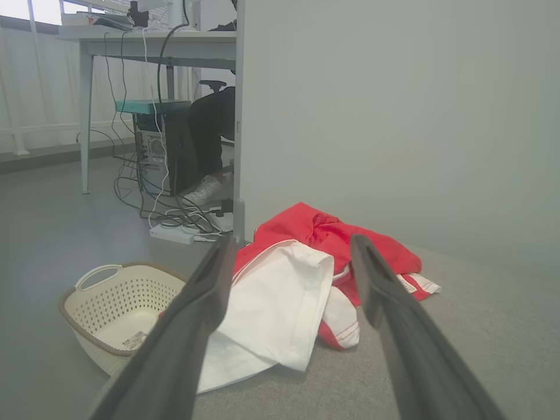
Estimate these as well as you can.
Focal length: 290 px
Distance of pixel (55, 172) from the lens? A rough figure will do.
1.75 m.
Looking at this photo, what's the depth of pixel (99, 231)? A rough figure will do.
1.17 m.
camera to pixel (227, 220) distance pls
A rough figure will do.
1.29 m.
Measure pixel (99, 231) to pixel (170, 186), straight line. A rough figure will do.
0.36 m.
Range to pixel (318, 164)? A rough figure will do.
0.82 m.
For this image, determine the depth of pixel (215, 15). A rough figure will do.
0.91 m.
